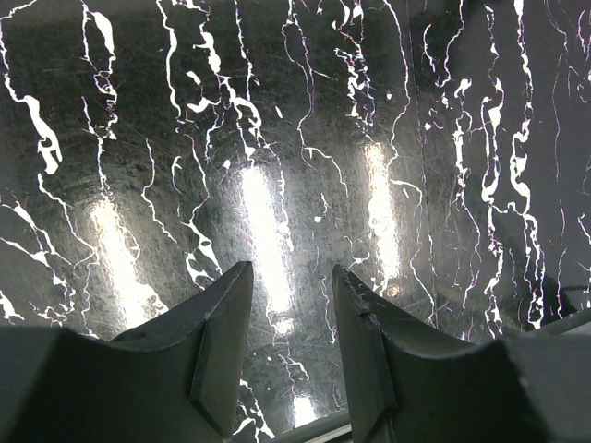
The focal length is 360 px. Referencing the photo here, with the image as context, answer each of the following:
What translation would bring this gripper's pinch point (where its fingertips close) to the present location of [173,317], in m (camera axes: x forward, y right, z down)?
(-0.066, -0.027, 0.002)

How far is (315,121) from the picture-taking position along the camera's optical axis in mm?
301

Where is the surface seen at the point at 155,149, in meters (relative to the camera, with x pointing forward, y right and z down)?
(0.267, -0.105, -0.056)

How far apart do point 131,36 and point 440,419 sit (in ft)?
0.956

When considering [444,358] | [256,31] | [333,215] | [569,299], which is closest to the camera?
[444,358]

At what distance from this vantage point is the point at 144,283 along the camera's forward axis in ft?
0.920

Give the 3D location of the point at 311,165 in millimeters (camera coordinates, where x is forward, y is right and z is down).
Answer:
(306, 12, -50)

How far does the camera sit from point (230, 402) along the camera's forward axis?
0.097m

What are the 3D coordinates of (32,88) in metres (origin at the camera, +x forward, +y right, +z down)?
(0.238, -0.177, -0.092)

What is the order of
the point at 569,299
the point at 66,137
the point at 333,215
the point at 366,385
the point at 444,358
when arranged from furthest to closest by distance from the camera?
1. the point at 569,299
2. the point at 333,215
3. the point at 66,137
4. the point at 366,385
5. the point at 444,358

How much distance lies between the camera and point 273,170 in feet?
0.974

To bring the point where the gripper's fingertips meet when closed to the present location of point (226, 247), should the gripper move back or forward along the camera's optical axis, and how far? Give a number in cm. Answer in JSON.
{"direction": "forward", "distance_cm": 14.6}

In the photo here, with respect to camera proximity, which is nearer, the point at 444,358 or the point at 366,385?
the point at 444,358

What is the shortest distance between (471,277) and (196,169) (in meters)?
0.299

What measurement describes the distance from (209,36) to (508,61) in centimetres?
28.7

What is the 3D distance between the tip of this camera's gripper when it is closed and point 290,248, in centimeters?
16.3

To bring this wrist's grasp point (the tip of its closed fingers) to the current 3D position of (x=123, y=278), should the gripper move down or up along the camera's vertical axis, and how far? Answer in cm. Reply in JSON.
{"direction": "down", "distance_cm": 2.2}

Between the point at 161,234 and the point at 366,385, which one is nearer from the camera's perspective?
the point at 366,385

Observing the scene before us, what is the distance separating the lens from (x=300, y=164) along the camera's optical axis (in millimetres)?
303

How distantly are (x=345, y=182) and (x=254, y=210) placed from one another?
3.35 inches

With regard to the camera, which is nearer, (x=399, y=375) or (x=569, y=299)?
(x=399, y=375)

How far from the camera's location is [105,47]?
0.810 feet

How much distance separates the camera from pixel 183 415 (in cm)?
6.4

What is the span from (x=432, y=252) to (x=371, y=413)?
1.030ft

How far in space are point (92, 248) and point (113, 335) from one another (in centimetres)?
7.1

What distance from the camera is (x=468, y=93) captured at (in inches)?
13.46

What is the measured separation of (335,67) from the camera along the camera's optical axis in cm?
29.9
